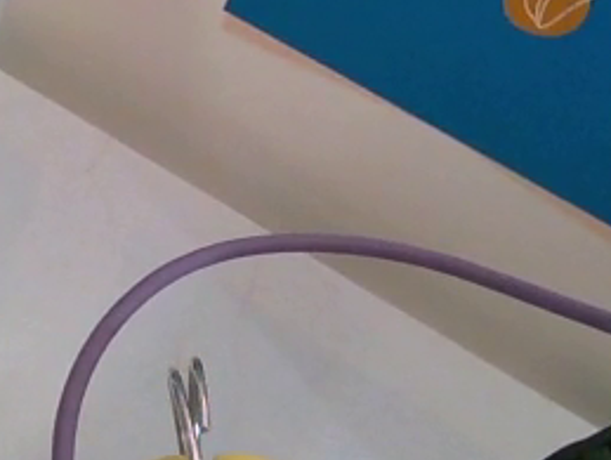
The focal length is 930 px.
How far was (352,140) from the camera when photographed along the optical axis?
79.8cm

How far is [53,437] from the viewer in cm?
52.2

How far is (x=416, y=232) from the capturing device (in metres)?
0.81

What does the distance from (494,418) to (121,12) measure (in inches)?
18.27

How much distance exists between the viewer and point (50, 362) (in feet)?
1.86

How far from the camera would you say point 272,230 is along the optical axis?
85.7 centimetres

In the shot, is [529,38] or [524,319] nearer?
[529,38]

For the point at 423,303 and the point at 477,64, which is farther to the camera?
the point at 423,303

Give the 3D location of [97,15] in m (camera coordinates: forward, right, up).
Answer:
(0.829, -0.191, 0.198)

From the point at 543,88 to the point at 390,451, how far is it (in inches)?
11.81

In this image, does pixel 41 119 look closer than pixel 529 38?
No

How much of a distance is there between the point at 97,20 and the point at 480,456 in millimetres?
493

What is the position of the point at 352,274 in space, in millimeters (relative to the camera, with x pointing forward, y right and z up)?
(851, 40, -39)

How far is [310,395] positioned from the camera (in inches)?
25.51

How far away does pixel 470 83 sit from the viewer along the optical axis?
2.450 ft

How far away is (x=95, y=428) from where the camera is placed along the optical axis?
21.35 inches

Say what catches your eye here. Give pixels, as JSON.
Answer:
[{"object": "purple cable", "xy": [383, 251]}]

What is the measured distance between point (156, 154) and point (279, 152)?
4.87 inches
